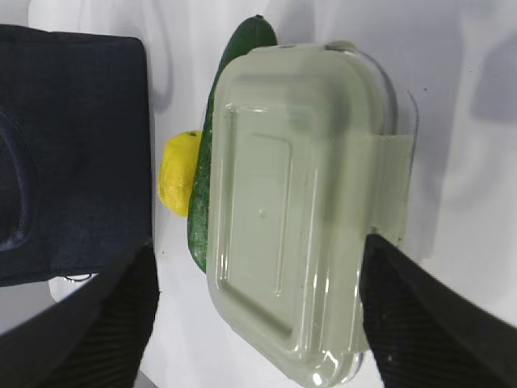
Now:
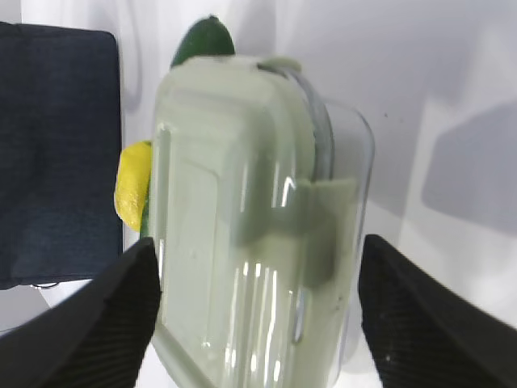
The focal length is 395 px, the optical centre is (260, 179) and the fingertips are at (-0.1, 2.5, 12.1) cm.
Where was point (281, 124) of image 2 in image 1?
[355, 92]
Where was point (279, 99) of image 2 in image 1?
[352, 71]
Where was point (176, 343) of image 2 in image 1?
[244, 296]
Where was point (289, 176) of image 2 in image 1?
[363, 133]
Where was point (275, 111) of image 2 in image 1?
[348, 81]
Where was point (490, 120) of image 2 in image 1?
out of view
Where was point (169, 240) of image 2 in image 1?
[235, 204]
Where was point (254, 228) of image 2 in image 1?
[329, 180]
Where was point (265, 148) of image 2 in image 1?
[339, 113]
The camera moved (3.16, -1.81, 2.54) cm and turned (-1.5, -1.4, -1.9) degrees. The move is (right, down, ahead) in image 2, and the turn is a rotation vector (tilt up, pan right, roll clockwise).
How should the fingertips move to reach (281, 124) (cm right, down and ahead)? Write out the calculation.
Match in image 1: (355, 92)
Lens distortion: small
Corrected for the turn = (355, 92) rotated by (1.5, 1.4, 1.9) degrees = (369, 84)
Parallax in x = 369 − 281 = 88 px
Pixels from centre = 369 − 260 = 109 px
Depth = (focal length × move right − pixels from centre × move ahead) ÷ parallax = (395 × 3.16 − 109 × 2.54) ÷ 88 = (1248.2 − 276.86) ÷ 88 = 971.34 ÷ 88 = 11.0 cm
Right of the camera = (x − centre x) × depth ÷ focal length = (281 − 260) × 11.0 ÷ 395 = 0.6 cm
Down from the camera = (y − centre y) × depth ÷ focal length = (124 − 179) × 11.0 ÷ 395 = -1.5 cm
From the fingertips = (right, down, depth) − fingertips = (0.6, -1.5, 11.0) − (-0.1, 2.5, 12.1) = (0.7, -4.0, -1.1) cm
If I closed now, would that point be between the fingertips? no
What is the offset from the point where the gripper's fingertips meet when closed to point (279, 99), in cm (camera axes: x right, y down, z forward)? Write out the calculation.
Match in image 1: (352, 71)
Lens distortion: small
Corrected for the turn = (352, 71) rotated by (1.5, 1.4, 1.9) degrees = (367, 62)
Parallax in x = 367 − 279 = 88 px
Pixels from centre = 367 − 260 = 107 px
Depth = (focal length × move right − pixels from centre × move ahead) ÷ parallax = (395 × 3.16 − 107 × 2.54) ÷ 88 = (1248.2 − 271.78) ÷ 88 = 976.42 ÷ 88 = 11.1 cm
Right of the camera = (x − centre x) × depth ÷ focal length = (279 − 260) × 11.1 ÷ 395 = 0.5 cm
Down from the camera = (y − centre y) × depth ÷ focal length = (99 − 179) × 11.1 ÷ 395 = -2.2 cm
From the fingertips = (right, down, depth) − fingertips = (0.5, -2.2, 11.1) − (-0.1, 2.5, 12.1) = (0.6, -4.7, -1.0) cm
If I closed now, would that point be between the fingertips? no
